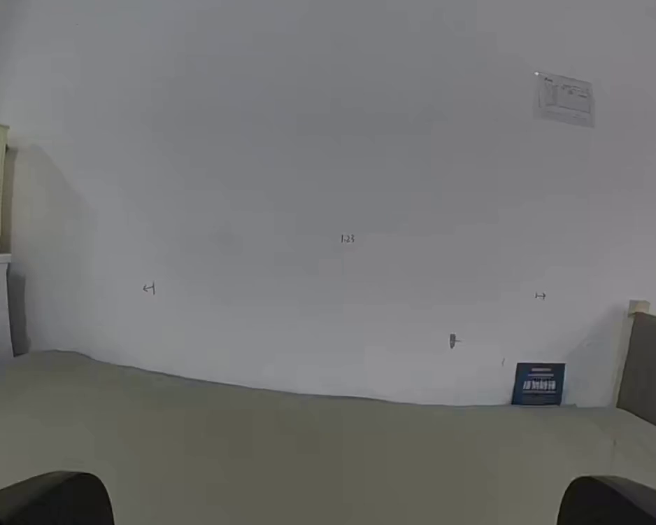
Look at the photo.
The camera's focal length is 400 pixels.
The depth at point <319, 397> is 1.139m.
Out of point <529, 135> and point <582, 418>, the one further from the camera is point <529, 135>.
Point <203, 348> lies at roughly 1.228m from the camera.
Point <257, 212> lies at roughly 1.188m from the camera.
The depth at point <376, 385> is 1.178m.
